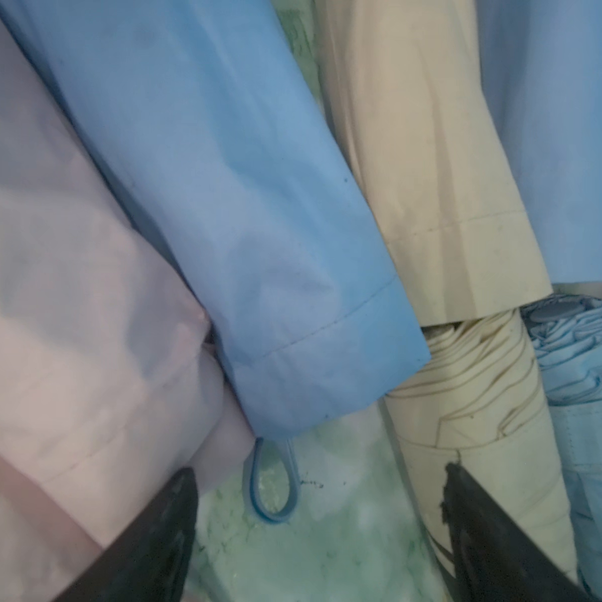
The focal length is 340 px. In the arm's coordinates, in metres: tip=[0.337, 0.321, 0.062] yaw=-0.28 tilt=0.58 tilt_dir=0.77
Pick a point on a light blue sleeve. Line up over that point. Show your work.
Light blue sleeve: pixel (174, 80)
Spot straight below the gripper: (303, 475)
Gap right in the picture ≈ -0.038 m
Gap up in the picture ≈ 0.102 m
Picture right, in the arm's axes = (cos(yaw), sin(yaw)) = (cos(-0.28), sin(-0.28)) = (0.961, -0.276)
Picture up, in the arm's axes = (-sin(yaw), cos(yaw)) = (0.276, 0.961)
Move = gap right × picture right + gap up × picture up = -0.038 × (0.961, -0.276) + 0.102 × (0.276, 0.961) = (-0.008, 0.109) m
New position = tip + move = (0.337, 0.321) + (-0.008, 0.109) = (0.329, 0.430) m
Length of the move = √((-0.008)² + 0.109²) = 0.109 m
Already lined up (within 0.02 m)? 0.109 ≥ 0.02, so no
